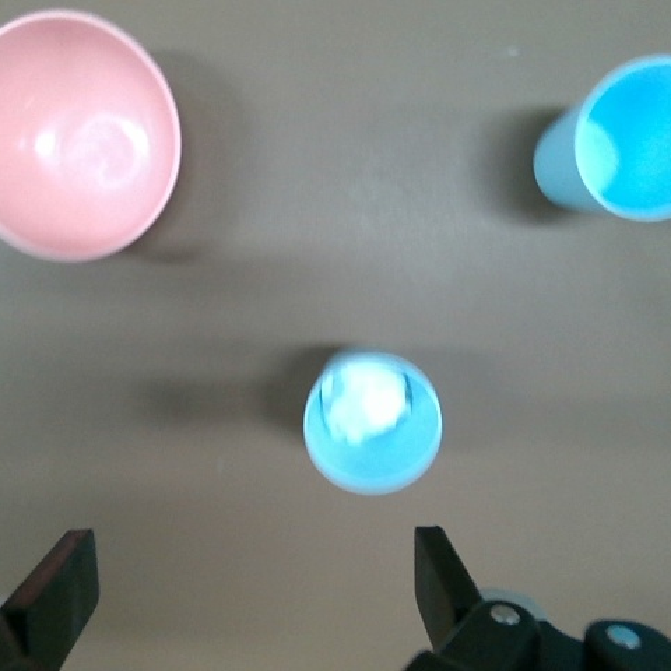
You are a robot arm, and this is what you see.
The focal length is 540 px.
Find the gripper displacement, left-right and up-down in the camera view, that aligns it with the pink bowl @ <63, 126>. I need it in inches. Answer in a sentence.
Answer:
The offset is 5.2 in to the left and 6.8 in up.
Gripper aimed at the blue cup @ <371, 425>, within 1 in?
Answer:
No
How far forward, along the gripper's axis, is the blue cup @ <371, 425> from the tips of the jaws (inches)? Tell me briefly.
Answer:
7.3 in or so.
Along the gripper's pointing direction, how far is the fingertip plane from the pink bowl (inches)? Tell me briefly.
Answer:
7.8 in in the pointing direction.
